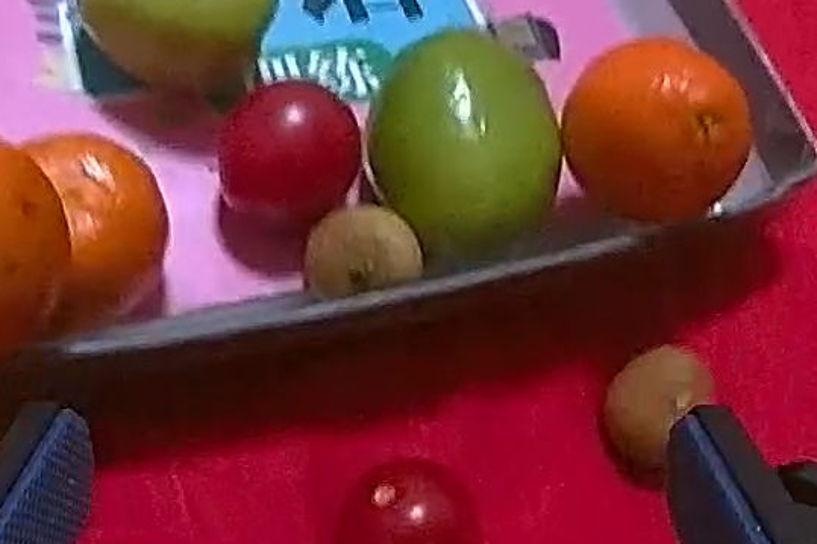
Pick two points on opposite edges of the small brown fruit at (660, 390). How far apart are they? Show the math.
True span ≈ 3.0 cm
Edges: (617, 461), (687, 349)
Apparent span = √((687 - 617)² + (461 - 349)²) = 132 px
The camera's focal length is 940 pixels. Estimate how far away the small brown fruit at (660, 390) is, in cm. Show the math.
Distance = focal length × true span / apparent span = 940 × 3.0 / 132 = 21.4 cm
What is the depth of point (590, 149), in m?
0.194
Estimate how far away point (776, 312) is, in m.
0.236
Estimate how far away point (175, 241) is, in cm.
19.9
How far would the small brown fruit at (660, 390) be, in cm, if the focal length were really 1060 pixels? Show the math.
Distance = focal length × true span / apparent span = 1060 × 3.0 / 132 = 24.1 cm
